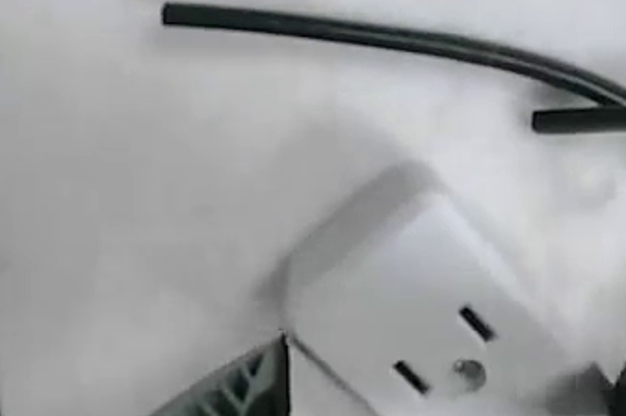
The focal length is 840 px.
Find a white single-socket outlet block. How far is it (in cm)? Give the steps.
Location: (413, 312)
Opposite edges: (376, 413), (518, 281)
Size in pixels = √((518 - 376)² + (413 - 281)²) = 194 px
Physical size ≈ 2.9 cm
Distance from the camera = focal length × physical size / size in pixels = 840 × 2.9 / 194 = 12.6 cm
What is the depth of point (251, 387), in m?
0.113
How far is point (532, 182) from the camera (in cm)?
11.8
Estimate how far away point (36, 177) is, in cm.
11.8
